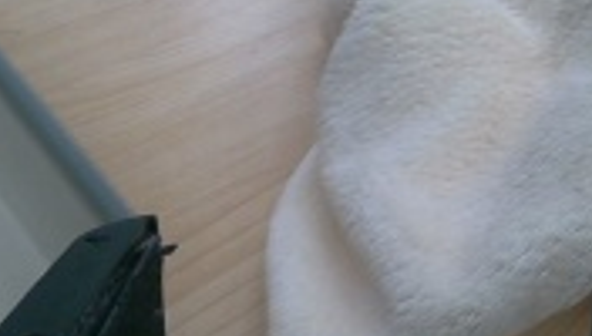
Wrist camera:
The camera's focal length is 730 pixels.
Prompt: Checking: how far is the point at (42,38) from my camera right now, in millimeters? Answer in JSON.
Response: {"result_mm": 349}

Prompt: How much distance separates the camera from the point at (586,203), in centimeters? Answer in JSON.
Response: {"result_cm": 18.7}

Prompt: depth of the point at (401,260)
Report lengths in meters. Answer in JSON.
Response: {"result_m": 0.198}

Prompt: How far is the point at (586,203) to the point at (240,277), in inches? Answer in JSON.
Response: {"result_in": 4.8}

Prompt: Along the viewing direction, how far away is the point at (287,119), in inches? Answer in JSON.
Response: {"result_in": 12.3}

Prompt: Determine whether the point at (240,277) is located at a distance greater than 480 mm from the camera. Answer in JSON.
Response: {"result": false}

